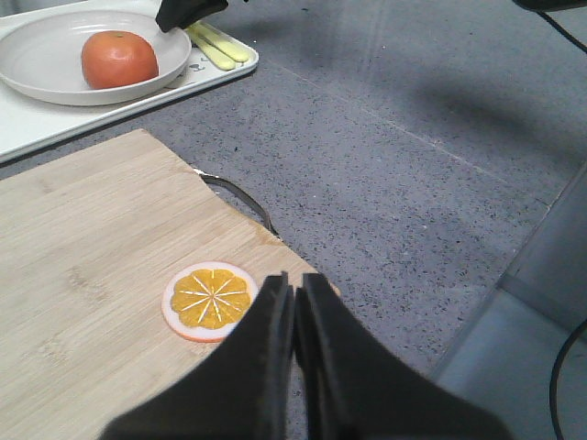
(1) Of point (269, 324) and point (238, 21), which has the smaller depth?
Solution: It's point (269, 324).
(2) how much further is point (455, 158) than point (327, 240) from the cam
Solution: The gap is 96 millimetres.
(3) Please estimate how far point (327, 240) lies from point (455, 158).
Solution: Straight line: 179 millimetres.
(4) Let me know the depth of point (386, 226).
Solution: 365 millimetres or so.
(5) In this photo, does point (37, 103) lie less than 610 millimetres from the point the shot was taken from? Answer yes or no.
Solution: Yes.
